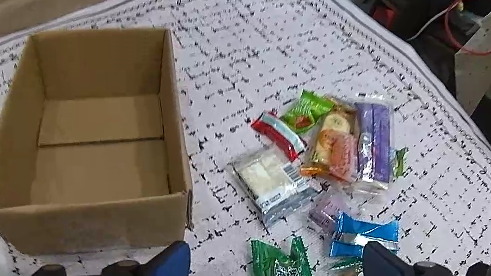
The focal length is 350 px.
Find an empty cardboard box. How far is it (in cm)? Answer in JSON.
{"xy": [88, 138], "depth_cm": 32.8}
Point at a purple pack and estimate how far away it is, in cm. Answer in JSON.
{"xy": [375, 143], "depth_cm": 38.7}
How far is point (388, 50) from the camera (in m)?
0.57
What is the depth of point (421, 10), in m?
0.84
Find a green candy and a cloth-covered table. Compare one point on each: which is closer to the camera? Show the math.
Green candy: at (282, 270), depth ≈ 29.2 cm
Cloth-covered table: at (264, 41), depth ≈ 51.4 cm
Comparison: 29.2 < 51.4
Closer: green candy
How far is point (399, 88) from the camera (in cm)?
52.4
